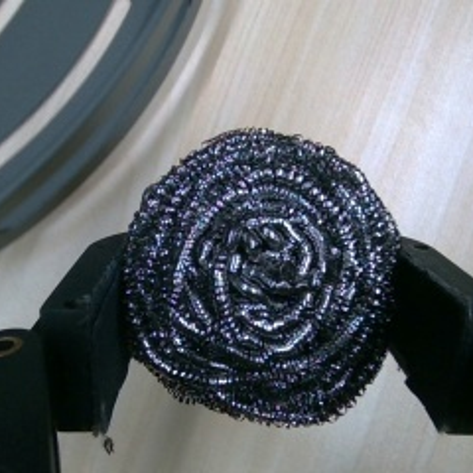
Quick one: is the round steel scrubber under 3 cm wide? -> No.
